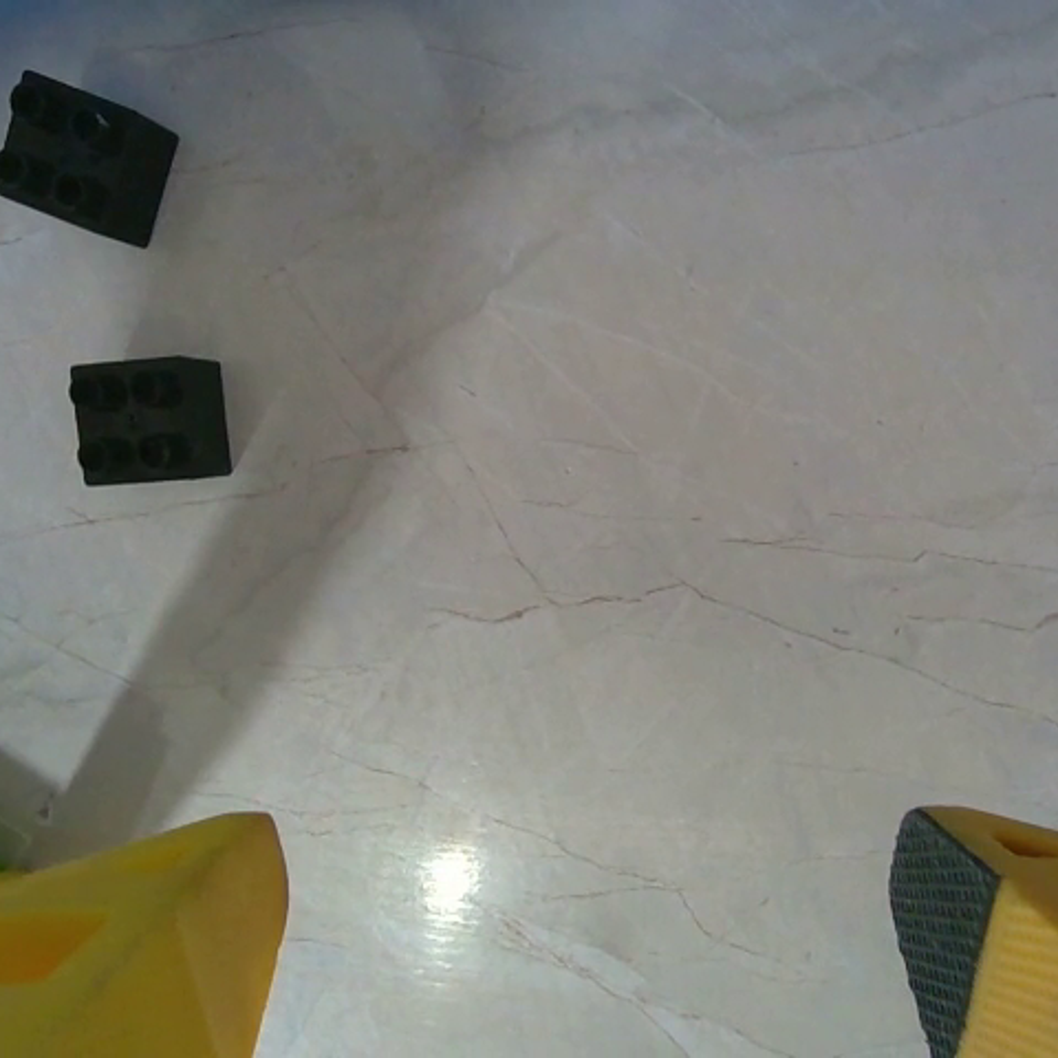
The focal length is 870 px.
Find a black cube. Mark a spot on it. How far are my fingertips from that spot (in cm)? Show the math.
Where the fingertips would meet: at (589, 858), depth ~ 9.3 cm
Black cube: at (80, 159), depth ~ 21.3 cm
Forward = object depth - fingertip depth = 21.3 - 9.3 = 12.0 cm
Right of the fingertips ~ -12.4 cm
Down from the fingertips ~ -12.7 cm
Total distance = sqrt(forward**2 + right**2 + down**2) = sqrt(12.0**2 + (-12.4)**2 + (-12.7)**2) = 21.4 cm
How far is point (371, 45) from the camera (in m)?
0.22
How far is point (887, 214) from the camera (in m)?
0.21
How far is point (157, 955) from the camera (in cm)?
6.7
